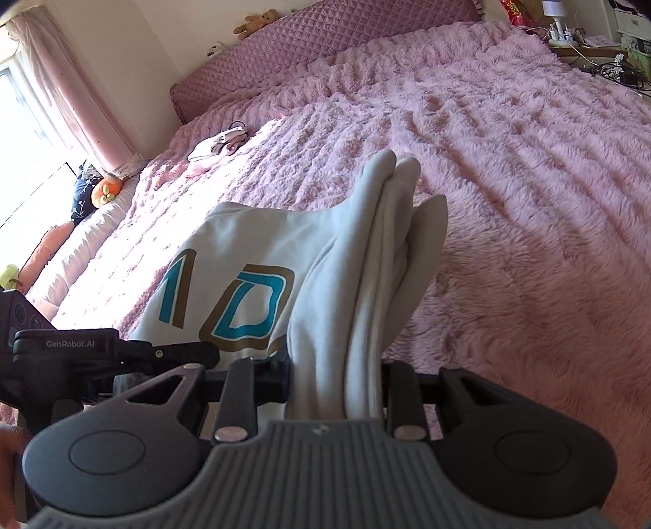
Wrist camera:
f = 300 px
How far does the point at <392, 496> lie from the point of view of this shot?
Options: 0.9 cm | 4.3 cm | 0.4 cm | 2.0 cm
4.3 cm
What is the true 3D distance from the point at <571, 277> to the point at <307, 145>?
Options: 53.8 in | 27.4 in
27.4 in
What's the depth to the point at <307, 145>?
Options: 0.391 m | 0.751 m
0.751 m
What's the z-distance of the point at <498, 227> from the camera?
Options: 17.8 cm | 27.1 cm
27.1 cm
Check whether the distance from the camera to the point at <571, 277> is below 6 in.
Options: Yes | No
No
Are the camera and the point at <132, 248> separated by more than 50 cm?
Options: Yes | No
Yes
